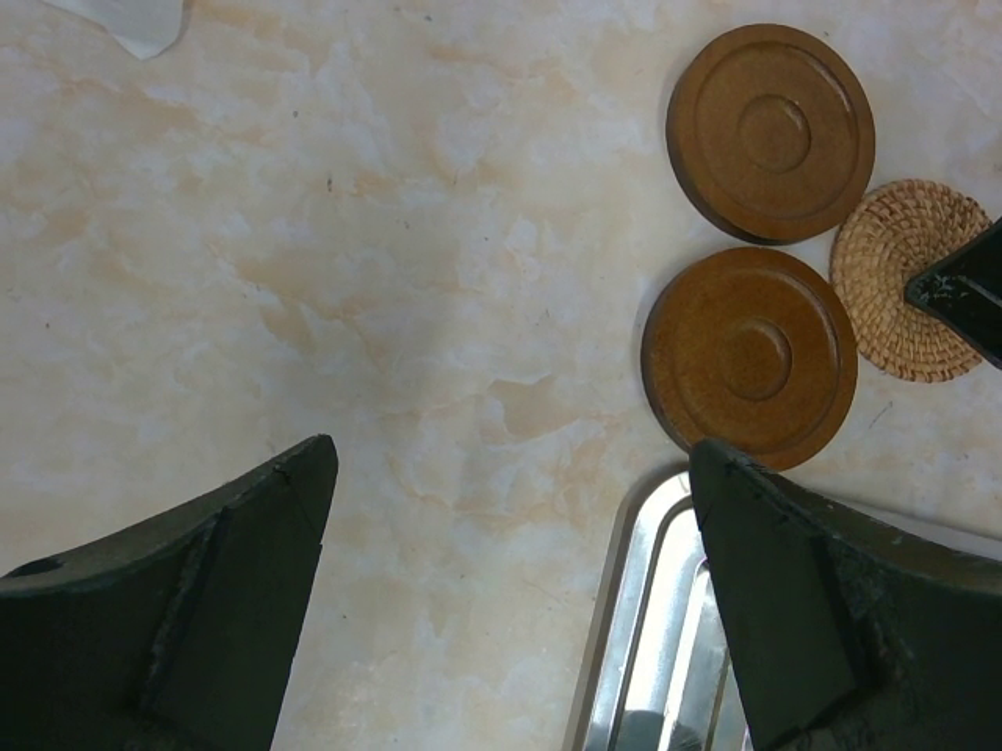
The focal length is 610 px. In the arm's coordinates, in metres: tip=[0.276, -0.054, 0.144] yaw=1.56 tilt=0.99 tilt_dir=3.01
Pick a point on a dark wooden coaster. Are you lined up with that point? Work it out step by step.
Dark wooden coaster: pixel (771, 118)
Where the gripper would land if lowered straight down: (463, 449)
Error right in the picture ≈ 0.151 m
Error up in the picture ≈ 0.164 m
Picture right, in the arm's axes = (cos(yaw), sin(yaw)) = (cos(1.56), sin(1.56)) = (0.011, 1.000)
Picture up, in the arm's axes = (-sin(yaw), cos(yaw)) = (-1.000, 0.011)
Move = error right × picture right + error up × picture up = 0.151 × (0.011, 1.000) + 0.164 × (-1.000, 0.011) = (-0.162, 0.153) m
Goal = tip + move = (0.276, -0.054) + (-0.162, 0.153) = (0.114, 0.099) m
Length of the move = √((-0.162)² + 0.153²) = 0.223 m
Lined up (within 0.02 m)? 0.223 ≥ 0.02, so no
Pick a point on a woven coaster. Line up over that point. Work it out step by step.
Woven coaster: pixel (910, 222)
Where the gripper would land if lowered straight down: (463, 449)
Error right in the picture ≈ 0.233 m
Error up in the picture ≈ 0.117 m
Picture right, in the arm's axes = (cos(yaw), sin(yaw)) = (cos(1.56), sin(1.56)) = (0.011, 1.000)
Picture up, in the arm's axes = (-sin(yaw), cos(yaw)) = (-1.000, 0.011)
Move = error right × picture right + error up × picture up = 0.233 × (0.011, 1.000) + 0.117 × (-1.000, 0.011) = (-0.114, 0.234) m
Goal = tip + move = (0.276, -0.054) + (-0.114, 0.234) = (0.162, 0.180) m
Length of the move = √((-0.114)² + 0.234²) = 0.260 m
Lined up already (within 0.02 m)? 0.260 ≥ 0.02, so no
